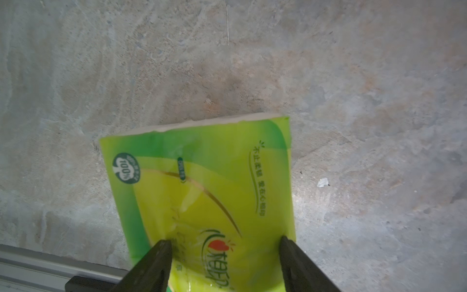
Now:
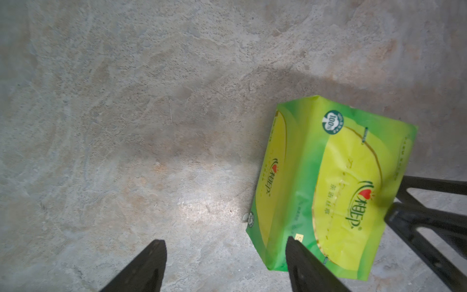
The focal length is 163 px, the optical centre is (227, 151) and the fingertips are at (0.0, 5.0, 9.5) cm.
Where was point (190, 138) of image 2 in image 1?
[252, 64]
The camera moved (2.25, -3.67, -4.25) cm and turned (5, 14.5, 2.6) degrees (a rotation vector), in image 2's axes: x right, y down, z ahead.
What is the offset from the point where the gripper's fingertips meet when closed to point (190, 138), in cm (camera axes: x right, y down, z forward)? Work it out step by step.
Same point in image 1: (252, 64)
Lens distortion: small
Corrected for the turn = (252, 64) rotated by (-5, -14.5, -2.6) degrees = (207, 82)
Shift in y = 82 - 138 = -56 px
Pixels from centre = 82 - 151 = -69 px
Depth = (focal length * move down - pixels from centre * move ahead) / shift = (163 * (-3.67) - (-69) * (-4.25)) / (-56) = (-598.21 - 293.25) / (-56) = -891.46 / (-56) = 15.9 cm
Right of the camera = (x - centre x) * depth / focal length = (190 - 227) * 15.9 / 163 = -3.6 cm
Down from the camera = (y - centre y) * depth / focal length = (138 - 151) * 15.9 / 163 = -1.3 cm
From the fingertips = (right, down, depth) - fingertips = (-3.6, -1.3, 15.9) - (0.0, 5.0, 9.5) = (-3.6, -6.3, 6.4) cm
Is that point where the fingertips would close? no
